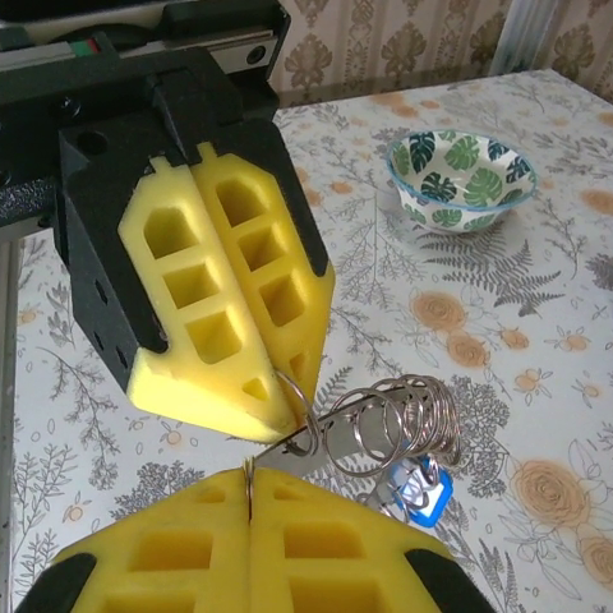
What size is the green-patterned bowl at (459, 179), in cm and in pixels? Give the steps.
Actual size ≈ 11.8 cm
Edges: (395, 181), (535, 181)
Size in the image = 535 − 395 = 140 px
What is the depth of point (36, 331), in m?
0.39
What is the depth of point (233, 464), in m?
0.31
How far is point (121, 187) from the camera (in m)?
0.10
